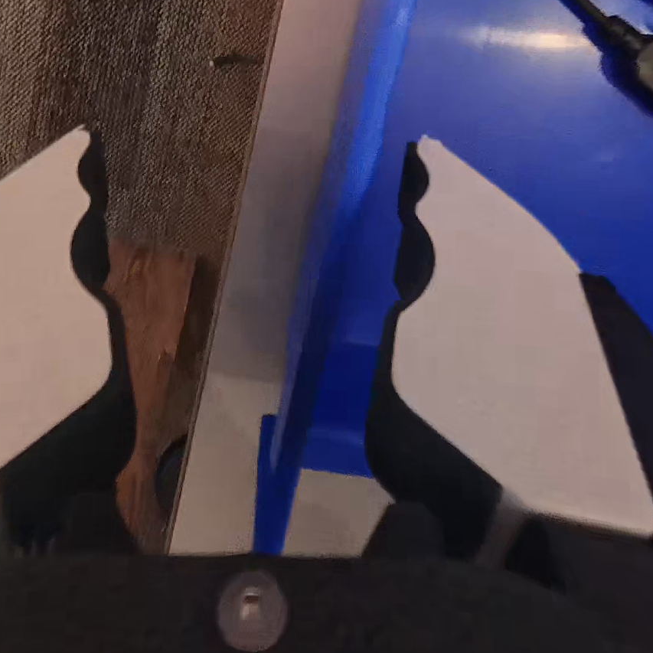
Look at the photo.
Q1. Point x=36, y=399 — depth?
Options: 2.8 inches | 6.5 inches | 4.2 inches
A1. 2.8 inches

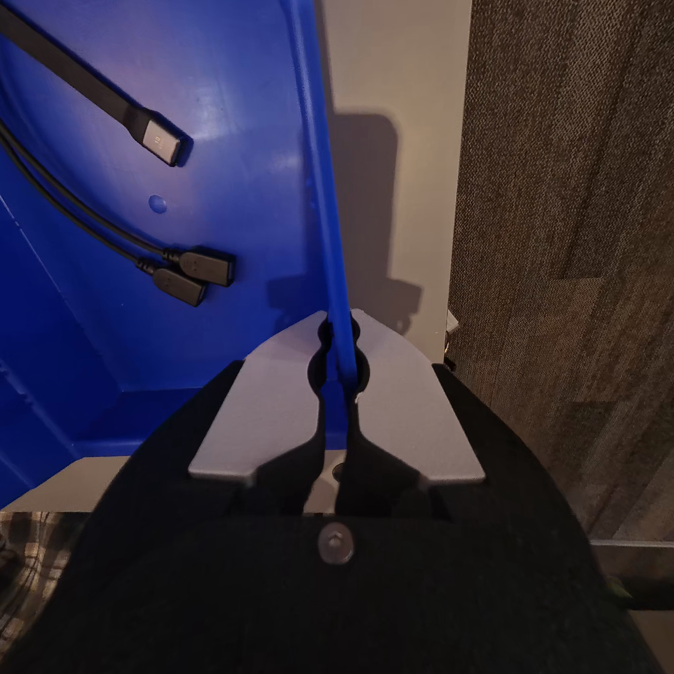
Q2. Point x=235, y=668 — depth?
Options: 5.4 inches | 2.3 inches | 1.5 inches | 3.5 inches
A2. 1.5 inches

